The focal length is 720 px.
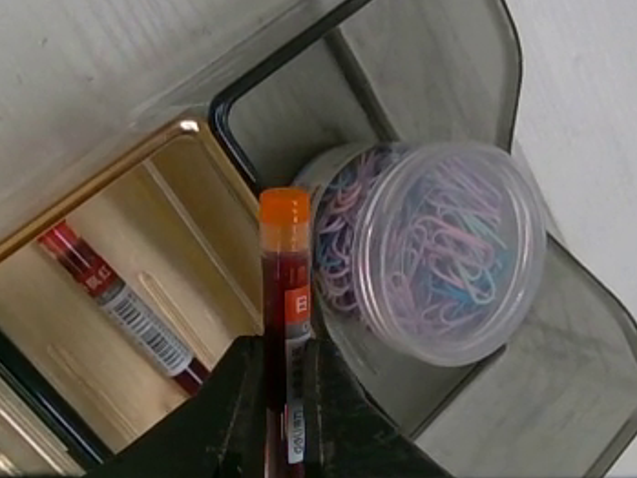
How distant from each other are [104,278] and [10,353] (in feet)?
0.106

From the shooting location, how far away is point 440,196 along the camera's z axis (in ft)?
0.605

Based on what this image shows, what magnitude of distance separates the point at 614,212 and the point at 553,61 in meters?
0.070

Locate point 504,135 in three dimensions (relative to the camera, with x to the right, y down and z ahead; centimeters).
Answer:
(5.1, -2.8, 19.8)

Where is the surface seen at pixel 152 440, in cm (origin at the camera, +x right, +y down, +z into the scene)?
(-2.0, 2.4, 8.5)

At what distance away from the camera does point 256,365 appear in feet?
0.381

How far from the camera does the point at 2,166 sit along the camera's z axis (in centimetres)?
18.5

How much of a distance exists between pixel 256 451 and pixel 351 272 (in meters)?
0.092

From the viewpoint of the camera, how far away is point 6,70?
182mm

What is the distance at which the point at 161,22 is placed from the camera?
197mm

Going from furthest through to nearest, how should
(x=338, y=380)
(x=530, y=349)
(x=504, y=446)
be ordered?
1. (x=530, y=349)
2. (x=504, y=446)
3. (x=338, y=380)

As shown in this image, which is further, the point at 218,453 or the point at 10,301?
the point at 10,301

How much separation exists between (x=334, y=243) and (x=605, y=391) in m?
0.110

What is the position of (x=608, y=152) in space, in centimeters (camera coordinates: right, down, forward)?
(11.5, -3.4, 28.2)

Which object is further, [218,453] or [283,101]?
[283,101]

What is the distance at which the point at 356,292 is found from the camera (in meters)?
0.183

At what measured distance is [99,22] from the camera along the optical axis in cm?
19.0

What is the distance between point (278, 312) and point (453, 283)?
0.078m

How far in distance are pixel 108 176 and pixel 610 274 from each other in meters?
0.228

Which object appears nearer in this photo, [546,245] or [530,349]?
[546,245]

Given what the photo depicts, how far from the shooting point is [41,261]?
19.0 centimetres

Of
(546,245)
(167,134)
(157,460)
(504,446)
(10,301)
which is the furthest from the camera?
(504,446)

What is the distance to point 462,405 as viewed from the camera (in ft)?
0.862
